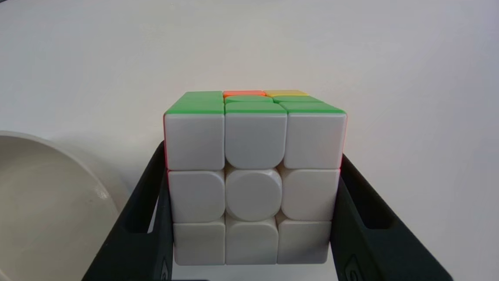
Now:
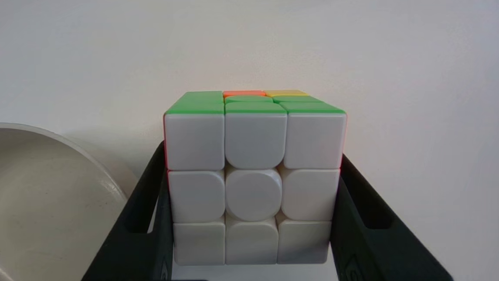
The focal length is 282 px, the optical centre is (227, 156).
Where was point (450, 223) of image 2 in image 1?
[410, 194]
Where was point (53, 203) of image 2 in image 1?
[44, 206]
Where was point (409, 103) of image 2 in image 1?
[364, 88]
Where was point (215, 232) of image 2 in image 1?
moved
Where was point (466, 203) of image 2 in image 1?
[423, 175]
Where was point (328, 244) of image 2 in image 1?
on the gripper
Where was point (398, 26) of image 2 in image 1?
[349, 20]
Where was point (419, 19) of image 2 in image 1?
[367, 13]
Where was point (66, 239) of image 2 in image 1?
[58, 237]
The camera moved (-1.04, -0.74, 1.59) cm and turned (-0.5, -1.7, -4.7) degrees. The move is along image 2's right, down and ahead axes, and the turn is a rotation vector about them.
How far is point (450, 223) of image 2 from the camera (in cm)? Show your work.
Match in image 1: (410, 194)
Lens distortion: small
Without the rotation = (410, 194) rotated by (0.5, 1.7, 4.7) degrees = (418, 208)
Parallax in x = 418 - 450 = -32 px
Pixels from centre = 418 - 227 = 191 px
Depth = (focal length * move right - pixels from centre * move ahead) / parallax = (282 * (-1.04) - 191 * 1.59) / (-32) = (-293.28 - 303.69) / (-32) = -596.97 / (-32) = 18.7 cm
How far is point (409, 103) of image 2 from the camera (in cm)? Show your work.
Match in image 1: (364, 88)
Lens distortion: small
Without the rotation = (364, 88) rotated by (0.5, 1.7, 4.7) degrees = (380, 96)
Parallax in x = 380 - 409 = -29 px
Pixels from centre = 380 - 227 = 153 px
Depth = (focal length * move right - pixels from centre * move ahead) / parallax = (282 * (-1.04) - 153 * 1.59) / (-29) = (-293.28 - 243.27) / (-29) = -536.55 / (-29) = 18.5 cm
